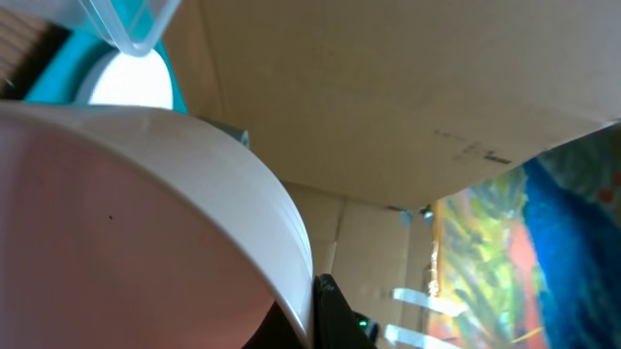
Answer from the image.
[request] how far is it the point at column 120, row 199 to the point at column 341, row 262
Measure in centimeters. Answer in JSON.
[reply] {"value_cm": 118.0}
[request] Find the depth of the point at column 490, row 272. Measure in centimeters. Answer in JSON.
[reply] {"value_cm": 133.8}
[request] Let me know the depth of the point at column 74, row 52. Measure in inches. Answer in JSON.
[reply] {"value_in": 10.4}
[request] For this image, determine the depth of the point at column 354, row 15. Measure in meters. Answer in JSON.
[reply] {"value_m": 0.496}
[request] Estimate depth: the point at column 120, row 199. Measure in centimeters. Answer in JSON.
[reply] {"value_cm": 11.3}
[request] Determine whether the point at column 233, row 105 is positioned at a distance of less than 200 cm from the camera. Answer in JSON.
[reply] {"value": true}
